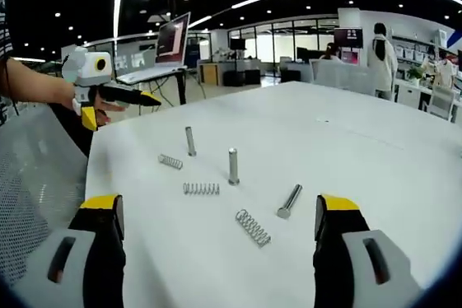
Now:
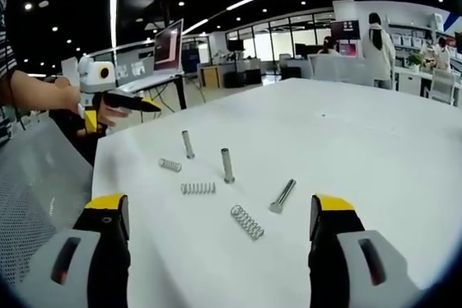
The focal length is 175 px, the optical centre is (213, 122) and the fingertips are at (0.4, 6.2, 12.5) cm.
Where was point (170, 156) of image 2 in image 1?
[170, 153]
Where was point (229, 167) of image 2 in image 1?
[235, 169]
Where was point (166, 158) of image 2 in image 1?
[167, 154]
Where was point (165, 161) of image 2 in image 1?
[165, 157]
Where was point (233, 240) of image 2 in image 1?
[238, 246]
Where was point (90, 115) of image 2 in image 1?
[86, 112]
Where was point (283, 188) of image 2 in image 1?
[290, 193]
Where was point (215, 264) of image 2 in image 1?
[219, 271]
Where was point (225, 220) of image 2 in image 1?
[228, 224]
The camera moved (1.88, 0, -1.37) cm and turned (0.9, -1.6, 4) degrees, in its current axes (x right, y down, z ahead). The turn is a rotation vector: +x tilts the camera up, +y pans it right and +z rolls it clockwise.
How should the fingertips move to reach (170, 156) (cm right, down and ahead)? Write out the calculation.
In image 1: (170, 153)
Lens distortion: small
Corrected for the turn = (170, 153) rotated by (-0.9, 1.6, -4) degrees = (177, 158)
Parallax in x = 177 − 170 = 7 px, too small to triangulate
Depth by eye ≈ 37.1 cm
Right of the camera ≈ -9.6 cm
Down from the camera ≈ 7.5 cm
Offset = (right, down, depth) − fingertips = (-9.6, 7.5, 37.1) − (0.4, 6.2, 12.5) = (-10.0, 1.3, 24.6) cm
Between the fingers? no
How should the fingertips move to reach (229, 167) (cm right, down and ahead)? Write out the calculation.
In image 1: (235, 169)
Lens distortion: small
Corrected for the turn = (235, 169) rotated by (-0.9, 1.6, -4) degrees = (243, 170)
Parallax in x = 243 − 229 = 14 px
Pixels from centre = 243 − 213 = 30 px
Depth = (focal length × move right − pixels from centre × move ahead) / parallax = (175 × 1.88 − 30 × (-1.37)) / 14 = (329 − (-41.1)) / 14 = 370.1 / 14 = 26.4 cm
Right of the camera = (x − centre x) × depth / focal length = (229 − 213) × 26.4 / 175 = 2.4 cm
Down from the camera = (y − centre y) × depth / focal length = (167 − 122) × 26.4 / 175 = 6.8 cm
Offset = (right, down, depth) − fingertips = (2.4, 6.8, 26.4) − (0.4, 6.2, 12.5) = (2.0, 0.6, 13.9) cm
Between the fingers? no
